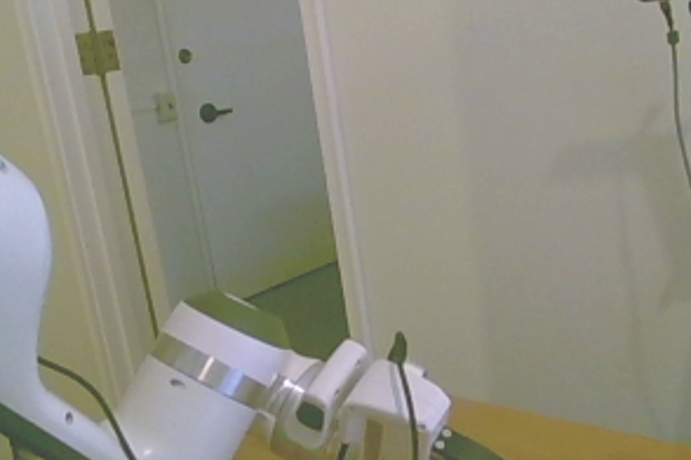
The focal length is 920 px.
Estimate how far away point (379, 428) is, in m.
0.71
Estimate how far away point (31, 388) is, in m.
0.58
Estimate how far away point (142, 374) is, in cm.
69.1
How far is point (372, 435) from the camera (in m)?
0.73
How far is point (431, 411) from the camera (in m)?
0.68
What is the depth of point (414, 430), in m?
0.69
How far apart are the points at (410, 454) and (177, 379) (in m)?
0.18
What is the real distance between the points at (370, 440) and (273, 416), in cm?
8.1
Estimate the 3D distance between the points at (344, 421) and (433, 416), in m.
0.07
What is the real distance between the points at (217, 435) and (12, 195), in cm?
23.6
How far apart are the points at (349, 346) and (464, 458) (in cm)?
12.4
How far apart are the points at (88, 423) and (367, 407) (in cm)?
19.7
